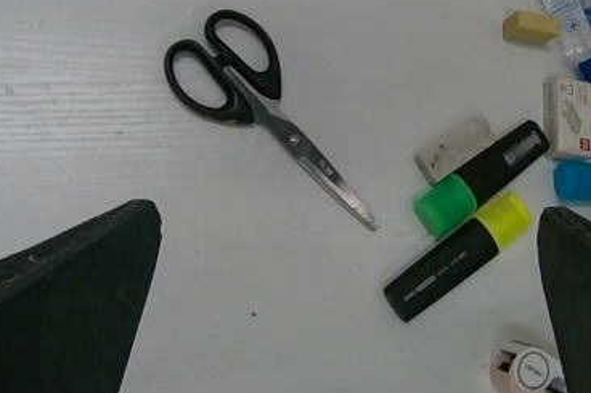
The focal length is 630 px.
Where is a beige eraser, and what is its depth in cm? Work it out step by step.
Position in the image: (537, 29)
Edge pixels: (503, 28), (559, 28)
Apparent size = 559 - 503 = 56 px
Real size ≈ 3.8 cm
Distance from the camera = focal length · real size / apparent size = 630 · 3.8 / 56 = 42.8 cm
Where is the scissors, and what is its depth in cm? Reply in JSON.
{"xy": [243, 109], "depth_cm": 35.7}
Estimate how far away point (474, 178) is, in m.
0.386
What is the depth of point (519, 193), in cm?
41.0
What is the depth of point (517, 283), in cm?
39.5
